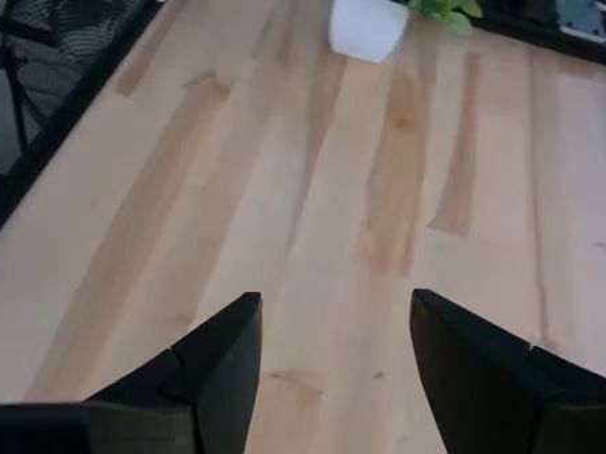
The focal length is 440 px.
In which direction and by how much should the end effector translate sideways to align with the white plant pot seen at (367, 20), in centimetres?
Answer: 4.4 centimetres right
From the wrist camera's point of view, how high or low is the white plant pot relative to the gripper's aim, in centimetres?
Answer: 10.2 centimetres up
Advance the TCP 21 centimetres along its approach direction: would it remain short of the white plant pot? Reply YES or NO.
Answer: YES
